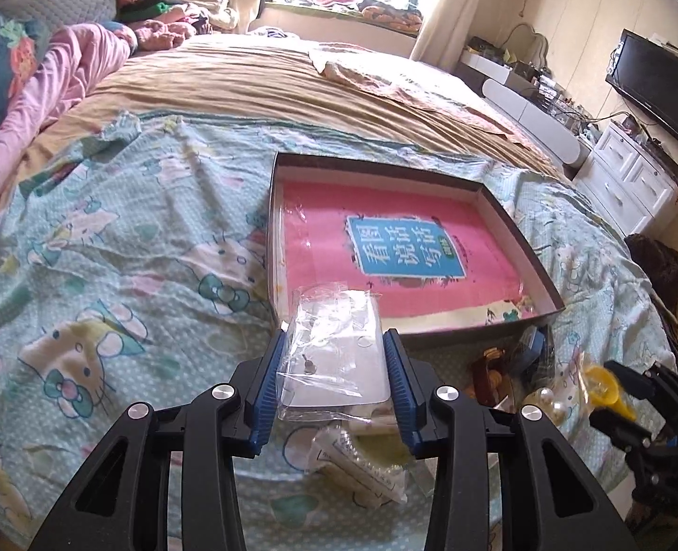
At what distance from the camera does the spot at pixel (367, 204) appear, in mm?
337 mm
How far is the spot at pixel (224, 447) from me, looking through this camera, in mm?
61 mm
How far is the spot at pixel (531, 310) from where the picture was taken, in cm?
28.8 cm
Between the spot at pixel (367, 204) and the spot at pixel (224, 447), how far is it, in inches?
12.3 in
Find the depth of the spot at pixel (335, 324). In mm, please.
128 mm
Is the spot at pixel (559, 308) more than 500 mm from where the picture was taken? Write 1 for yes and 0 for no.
0
